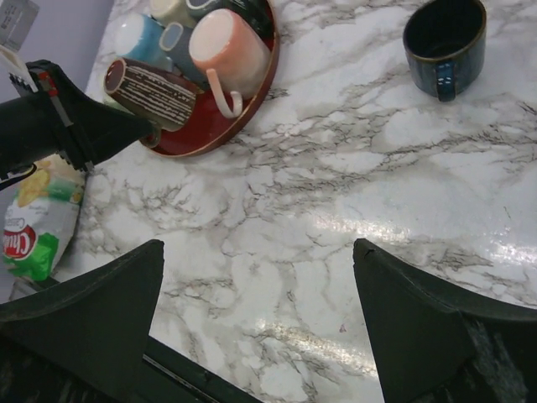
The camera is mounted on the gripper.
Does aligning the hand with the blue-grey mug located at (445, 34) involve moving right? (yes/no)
yes

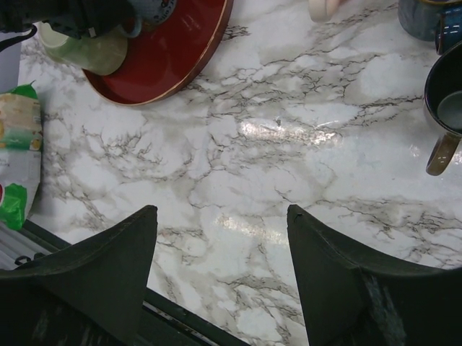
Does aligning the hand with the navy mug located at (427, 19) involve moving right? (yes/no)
yes

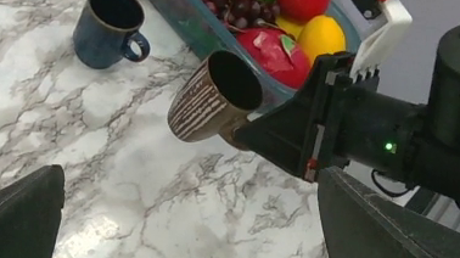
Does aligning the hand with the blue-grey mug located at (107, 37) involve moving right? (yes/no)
no

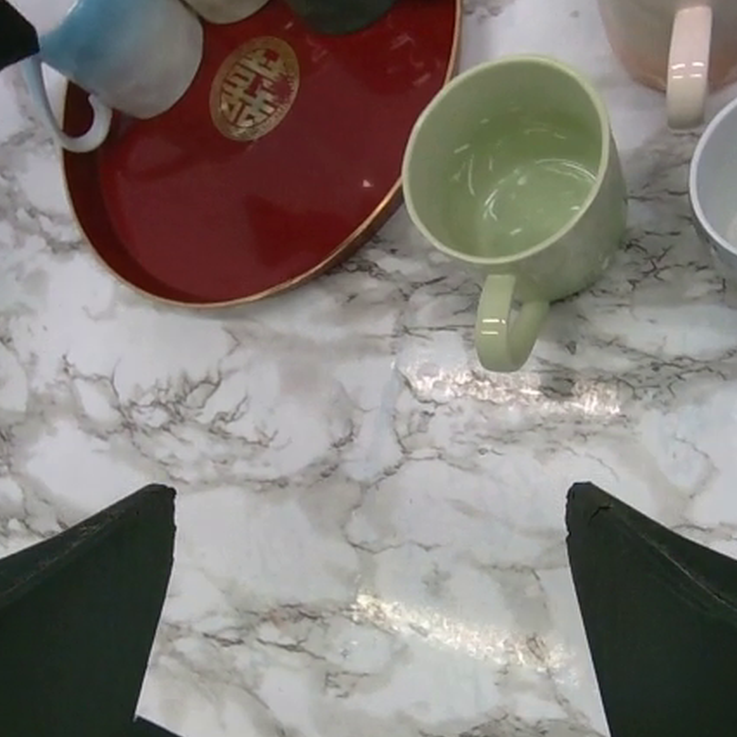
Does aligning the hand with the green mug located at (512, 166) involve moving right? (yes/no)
yes

